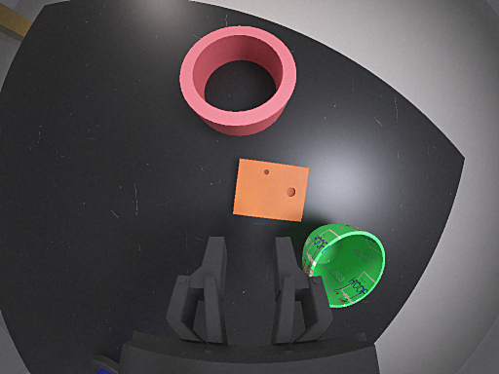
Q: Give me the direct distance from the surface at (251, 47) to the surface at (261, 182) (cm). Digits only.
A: 13
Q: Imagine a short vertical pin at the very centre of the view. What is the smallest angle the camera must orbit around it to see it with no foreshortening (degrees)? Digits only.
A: 85
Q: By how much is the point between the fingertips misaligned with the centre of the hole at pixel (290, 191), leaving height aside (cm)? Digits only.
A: 5
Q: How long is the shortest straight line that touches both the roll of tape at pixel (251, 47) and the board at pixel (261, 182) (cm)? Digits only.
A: 2
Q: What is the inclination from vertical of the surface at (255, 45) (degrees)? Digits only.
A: 0
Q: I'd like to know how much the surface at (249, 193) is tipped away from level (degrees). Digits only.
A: 0
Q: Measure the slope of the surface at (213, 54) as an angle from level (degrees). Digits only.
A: 90
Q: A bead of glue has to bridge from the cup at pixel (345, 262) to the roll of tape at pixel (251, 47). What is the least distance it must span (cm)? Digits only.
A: 10
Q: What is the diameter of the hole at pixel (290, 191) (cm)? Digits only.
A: 1
